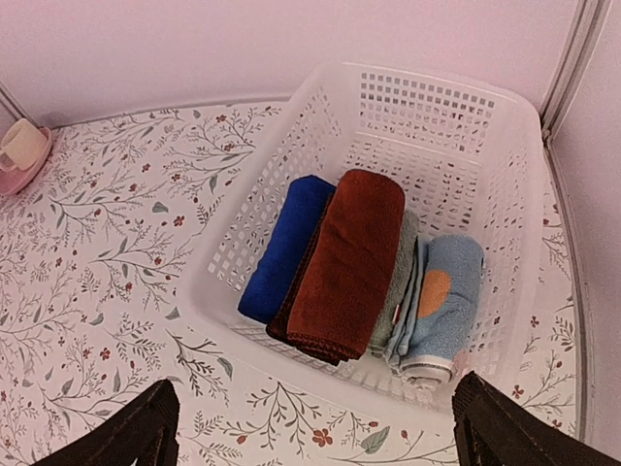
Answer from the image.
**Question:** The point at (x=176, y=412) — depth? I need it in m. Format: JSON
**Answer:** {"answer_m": 0.092}

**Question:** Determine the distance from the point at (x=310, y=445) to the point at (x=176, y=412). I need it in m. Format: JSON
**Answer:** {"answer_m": 0.227}

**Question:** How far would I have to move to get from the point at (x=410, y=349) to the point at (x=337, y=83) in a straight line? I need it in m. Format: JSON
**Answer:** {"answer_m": 0.309}

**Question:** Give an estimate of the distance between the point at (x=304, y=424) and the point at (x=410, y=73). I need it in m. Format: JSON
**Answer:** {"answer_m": 0.389}

